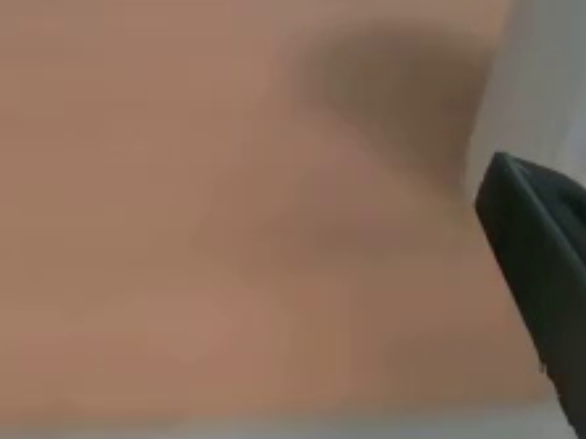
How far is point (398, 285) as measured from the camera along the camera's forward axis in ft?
1.559

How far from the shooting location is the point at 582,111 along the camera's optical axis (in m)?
0.440

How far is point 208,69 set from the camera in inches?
25.88

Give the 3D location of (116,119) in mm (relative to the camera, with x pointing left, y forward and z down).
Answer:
(122, 584, -71)

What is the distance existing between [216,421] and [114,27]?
0.425 meters

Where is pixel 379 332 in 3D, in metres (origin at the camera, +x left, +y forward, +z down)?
(-0.042, 0.443, 0.056)

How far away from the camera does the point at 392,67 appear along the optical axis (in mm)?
684

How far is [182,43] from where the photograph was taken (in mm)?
687

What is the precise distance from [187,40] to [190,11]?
0.060 metres

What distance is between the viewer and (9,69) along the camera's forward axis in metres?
0.630

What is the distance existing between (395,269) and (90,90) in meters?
0.270

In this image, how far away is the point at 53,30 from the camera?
0.691 m

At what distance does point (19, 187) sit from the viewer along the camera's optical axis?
19.97 inches

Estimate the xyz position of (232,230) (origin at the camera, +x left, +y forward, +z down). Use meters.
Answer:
(0.035, 0.497, 0.006)

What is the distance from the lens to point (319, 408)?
1.306 ft

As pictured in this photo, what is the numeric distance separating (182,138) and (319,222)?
0.121 metres
